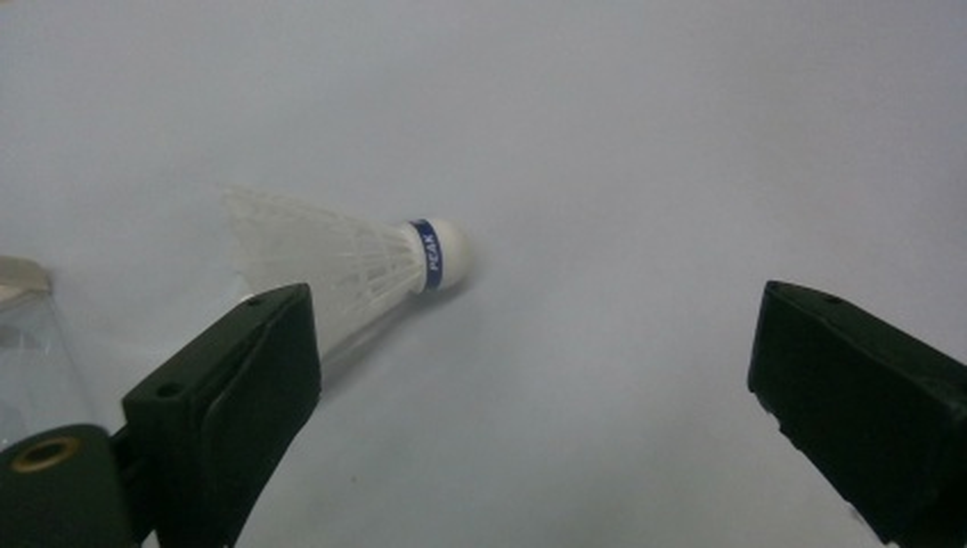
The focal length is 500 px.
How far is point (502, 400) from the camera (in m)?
0.17
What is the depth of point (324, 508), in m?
0.15
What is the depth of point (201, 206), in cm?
18.6
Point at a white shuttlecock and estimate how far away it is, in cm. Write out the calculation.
Pixel: (368, 263)
Edges: (327, 353), (349, 215)
Size in pixels = √((349 - 327)² + (353 - 215)²) = 140 px
Physical size ≈ 4.4 cm
Distance = focal length · physical size / size in pixels = 500 · 4.4 / 140 = 15.7 cm
